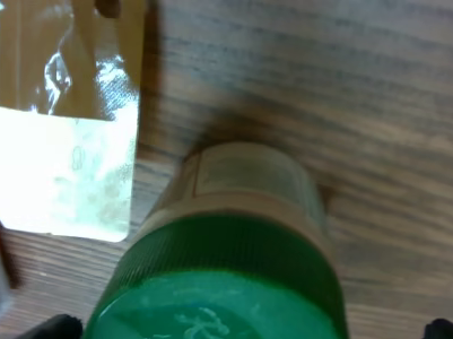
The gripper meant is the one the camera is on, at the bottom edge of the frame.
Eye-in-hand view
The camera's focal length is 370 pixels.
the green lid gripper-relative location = 0.9 centimetres to the left, 1.5 centimetres up and 1.3 centimetres back
